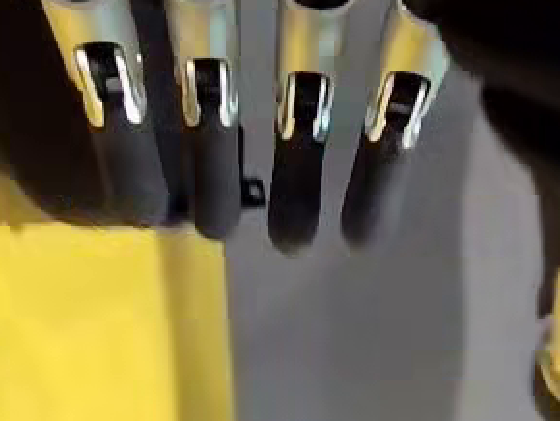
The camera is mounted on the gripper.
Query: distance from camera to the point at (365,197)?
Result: The camera sees the point at (365,197) at a depth of 15.4 centimetres.
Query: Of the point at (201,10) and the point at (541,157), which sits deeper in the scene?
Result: Of the point at (201,10) and the point at (541,157), the more remote from the camera is the point at (201,10).
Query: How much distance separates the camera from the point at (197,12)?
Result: The camera sees the point at (197,12) at a depth of 12.3 centimetres.
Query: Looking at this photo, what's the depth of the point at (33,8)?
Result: The estimated depth of the point at (33,8) from the camera is 14.1 centimetres.
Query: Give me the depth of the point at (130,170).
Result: The photo places the point at (130,170) at a depth of 12.9 centimetres.
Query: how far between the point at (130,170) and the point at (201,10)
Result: Going straight from the point at (130,170) to the point at (201,10) covers 3.4 centimetres.
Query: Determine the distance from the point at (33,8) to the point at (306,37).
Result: The distance of the point at (33,8) from the point at (306,37) is about 6.1 centimetres.
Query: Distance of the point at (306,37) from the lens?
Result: The point at (306,37) sits 12.7 centimetres from the camera.
